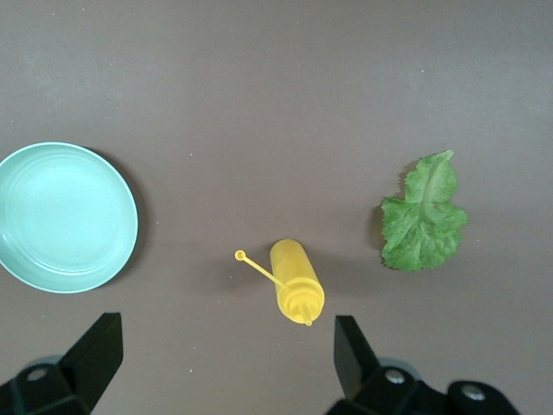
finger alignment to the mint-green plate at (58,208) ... 24.7 centimetres to the left, 0.1 centimetres up.
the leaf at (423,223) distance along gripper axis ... 31.4 centimetres.
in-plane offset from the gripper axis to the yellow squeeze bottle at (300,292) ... 5.6 centimetres to the right, 6.0 centimetres down.
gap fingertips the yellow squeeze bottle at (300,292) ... 20.1 centimetres.
